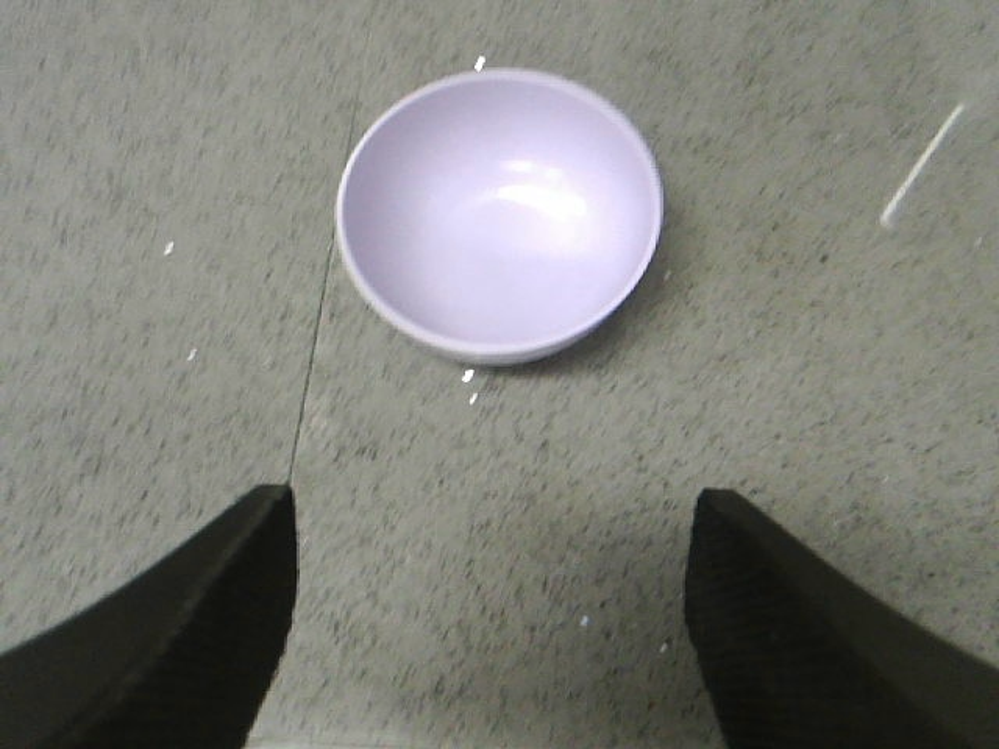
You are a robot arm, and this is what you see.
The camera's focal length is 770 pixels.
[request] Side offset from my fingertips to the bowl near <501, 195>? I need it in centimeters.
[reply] right: 0.5
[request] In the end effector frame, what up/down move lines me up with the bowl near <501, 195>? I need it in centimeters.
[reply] up: 0.7
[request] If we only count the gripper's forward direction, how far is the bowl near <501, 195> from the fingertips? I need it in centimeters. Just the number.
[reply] 27.0
